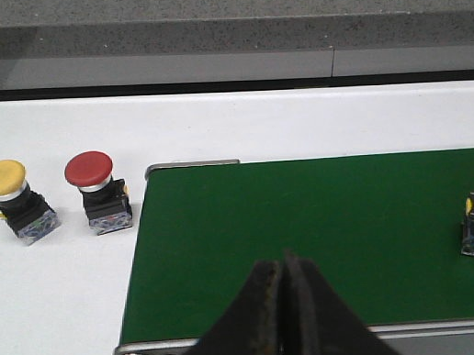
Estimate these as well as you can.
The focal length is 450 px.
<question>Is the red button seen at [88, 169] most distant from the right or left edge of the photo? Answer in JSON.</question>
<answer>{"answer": "right"}</answer>
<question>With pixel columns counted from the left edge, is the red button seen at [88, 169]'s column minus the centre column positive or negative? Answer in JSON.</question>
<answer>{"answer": "negative"}</answer>
